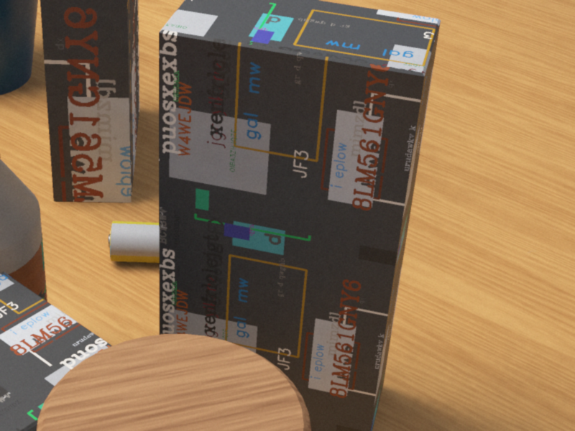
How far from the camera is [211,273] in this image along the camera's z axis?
0.380 metres

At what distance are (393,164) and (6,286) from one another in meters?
0.136

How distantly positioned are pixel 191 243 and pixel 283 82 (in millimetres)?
73

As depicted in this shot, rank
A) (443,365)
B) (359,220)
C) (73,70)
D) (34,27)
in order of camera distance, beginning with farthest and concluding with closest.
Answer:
(34,27), (73,70), (443,365), (359,220)

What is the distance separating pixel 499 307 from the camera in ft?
1.613

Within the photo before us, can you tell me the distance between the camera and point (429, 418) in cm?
43.1

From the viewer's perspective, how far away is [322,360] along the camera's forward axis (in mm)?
390

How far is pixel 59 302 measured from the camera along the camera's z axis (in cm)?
47.4

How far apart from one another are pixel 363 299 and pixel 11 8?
1.025ft

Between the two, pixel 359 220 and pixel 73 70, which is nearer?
pixel 359 220

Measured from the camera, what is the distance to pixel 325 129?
13.29 inches

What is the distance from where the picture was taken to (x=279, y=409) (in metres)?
0.275

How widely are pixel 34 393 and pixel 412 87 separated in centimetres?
14.5

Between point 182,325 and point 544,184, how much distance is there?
260mm

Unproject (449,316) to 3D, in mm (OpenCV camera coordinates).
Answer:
(72, 45, 484)

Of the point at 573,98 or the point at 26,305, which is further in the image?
the point at 573,98

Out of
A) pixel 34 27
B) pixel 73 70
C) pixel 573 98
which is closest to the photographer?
pixel 73 70

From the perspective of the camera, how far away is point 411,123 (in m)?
0.330

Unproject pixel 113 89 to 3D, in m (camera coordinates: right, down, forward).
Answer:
(-0.080, -0.058, 0.503)

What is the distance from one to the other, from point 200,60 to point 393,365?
0.178 m

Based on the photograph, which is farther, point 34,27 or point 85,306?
point 34,27

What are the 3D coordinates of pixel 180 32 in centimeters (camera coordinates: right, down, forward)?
(-3.3, -5.5, 33.2)

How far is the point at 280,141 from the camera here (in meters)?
0.344
